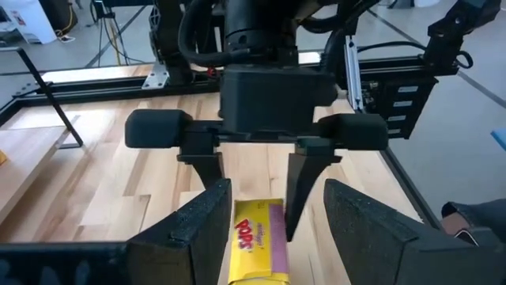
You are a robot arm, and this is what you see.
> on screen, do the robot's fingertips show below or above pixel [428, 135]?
below
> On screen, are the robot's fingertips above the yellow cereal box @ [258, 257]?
yes
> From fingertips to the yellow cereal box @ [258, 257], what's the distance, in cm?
approx. 8.8 cm
